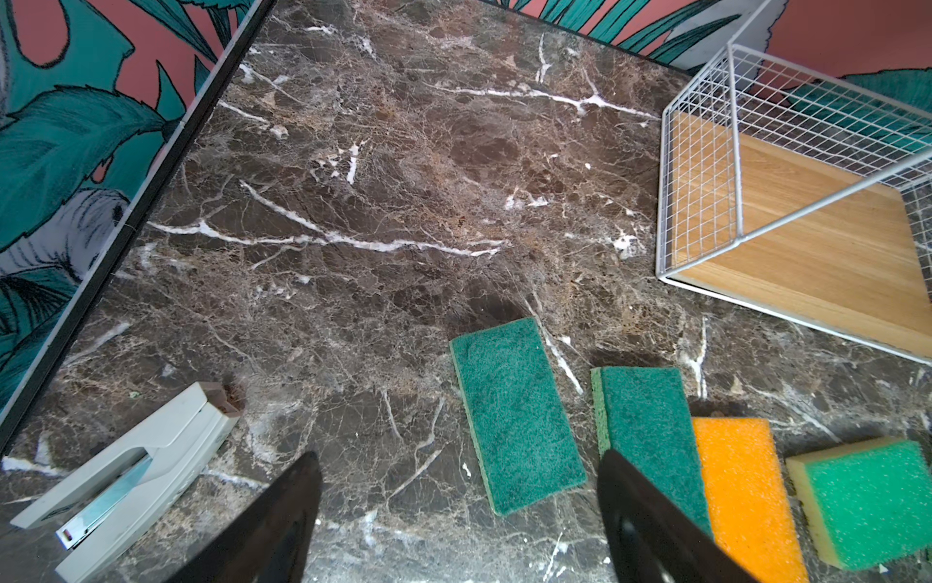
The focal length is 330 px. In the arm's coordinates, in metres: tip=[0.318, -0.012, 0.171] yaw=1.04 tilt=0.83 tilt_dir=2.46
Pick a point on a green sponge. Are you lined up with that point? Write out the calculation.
Green sponge: at (522, 436)
Where the gripper would land if lowered vertically: (418, 433)
Error right in the picture ≈ 0.073 m
Error up in the picture ≈ -0.002 m
Picture right, in the arm's axes = (cos(yaw), sin(yaw)) = (cos(1.04), sin(1.04)) = (0.506, 0.862)
Picture up, in the arm's axes = (-sin(yaw), cos(yaw)) = (-0.862, 0.506)
Move = error right * picture right + error up * picture up = 0.073 * (0.506, 0.862) + (-0.002) * (-0.862, 0.506) = (0.039, 0.062) m
Target = tip + move = (0.318, -0.012) + (0.039, 0.062) = (0.357, 0.050) m
Length of the move = sqrt(0.039^2 + 0.062^2) = 0.073 m
Lined up (within 0.02 m)? 0.073 >= 0.02, so no
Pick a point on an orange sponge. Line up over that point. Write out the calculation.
Orange sponge: at (745, 492)
Where the gripper would land if lowered vertically: (418, 433)
Error right in the picture ≈ 0.245 m
Error up in the picture ≈ -0.043 m
Picture right, in the arm's axes = (cos(yaw), sin(yaw)) = (cos(1.04), sin(1.04)) = (0.506, 0.862)
Picture up, in the arm's axes = (-sin(yaw), cos(yaw)) = (-0.862, 0.506)
Move = error right * picture right + error up * picture up = 0.245 * (0.506, 0.862) + (-0.043) * (-0.862, 0.506) = (0.161, 0.189) m
Target = tip + move = (0.318, -0.012) + (0.161, 0.189) = (0.479, 0.177) m
Length of the move = sqrt(0.161^2 + 0.189^2) = 0.248 m
Lined up before moving (within 0.02 m)? 0.248 >= 0.02, so no
